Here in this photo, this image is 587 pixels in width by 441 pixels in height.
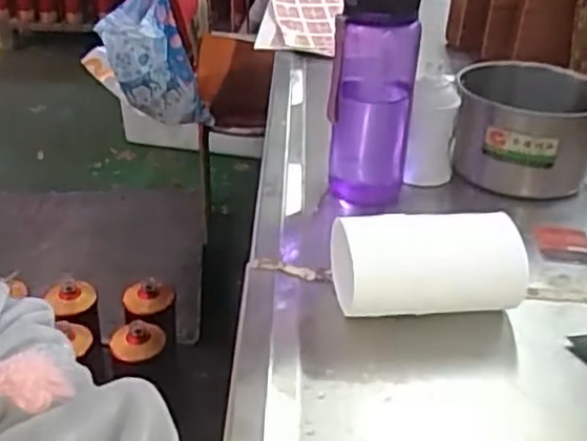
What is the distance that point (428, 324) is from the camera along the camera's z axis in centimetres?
58.0

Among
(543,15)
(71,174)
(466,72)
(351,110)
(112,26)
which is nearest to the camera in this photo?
(351,110)

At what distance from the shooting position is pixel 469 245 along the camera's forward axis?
0.573 meters

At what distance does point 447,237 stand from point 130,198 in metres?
1.412

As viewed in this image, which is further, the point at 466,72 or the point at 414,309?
the point at 466,72

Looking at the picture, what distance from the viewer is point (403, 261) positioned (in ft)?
1.863

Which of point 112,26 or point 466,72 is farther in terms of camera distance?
point 112,26

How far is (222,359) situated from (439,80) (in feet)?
2.740

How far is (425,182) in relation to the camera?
759 mm

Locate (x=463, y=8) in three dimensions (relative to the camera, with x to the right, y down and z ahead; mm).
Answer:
(249, -313, 1107)

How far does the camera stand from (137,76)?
1.382 m

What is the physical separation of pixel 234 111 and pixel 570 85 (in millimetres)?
792

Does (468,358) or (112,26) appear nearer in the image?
(468,358)

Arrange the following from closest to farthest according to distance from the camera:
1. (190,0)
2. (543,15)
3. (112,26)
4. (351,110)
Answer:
1. (351,110)
2. (543,15)
3. (112,26)
4. (190,0)

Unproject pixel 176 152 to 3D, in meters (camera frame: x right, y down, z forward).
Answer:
(-0.372, -0.217, 2.339)

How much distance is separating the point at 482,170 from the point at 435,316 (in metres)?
0.225

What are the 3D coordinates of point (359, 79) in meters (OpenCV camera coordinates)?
(0.063, -0.136, 0.716)

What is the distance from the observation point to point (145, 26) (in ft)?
4.381

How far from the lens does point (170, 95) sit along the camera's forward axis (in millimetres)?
1446

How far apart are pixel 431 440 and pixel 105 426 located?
1.473 ft

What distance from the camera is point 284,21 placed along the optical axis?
115.7 cm

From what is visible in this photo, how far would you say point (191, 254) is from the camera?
1.811 meters

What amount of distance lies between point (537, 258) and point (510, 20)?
18.86 inches
